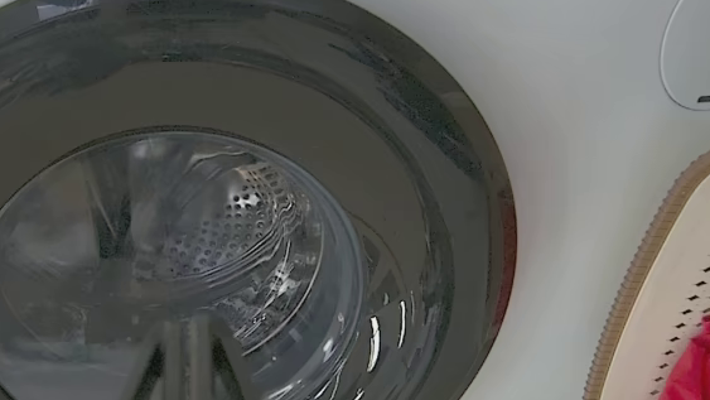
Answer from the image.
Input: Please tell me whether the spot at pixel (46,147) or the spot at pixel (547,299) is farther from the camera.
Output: The spot at pixel (547,299)
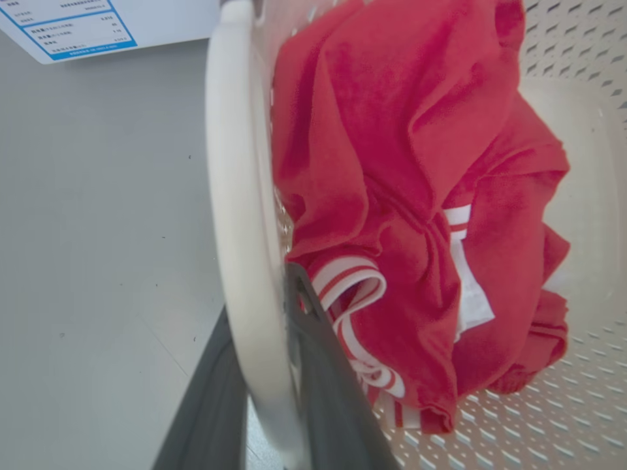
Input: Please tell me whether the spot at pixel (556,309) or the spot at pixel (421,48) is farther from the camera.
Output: The spot at pixel (556,309)
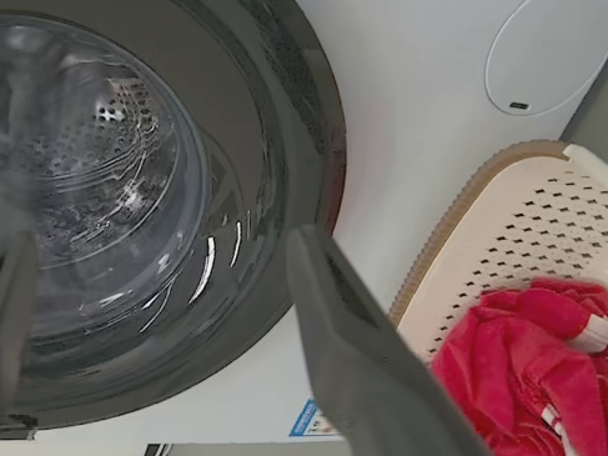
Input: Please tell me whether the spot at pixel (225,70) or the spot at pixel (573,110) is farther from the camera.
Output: The spot at pixel (573,110)
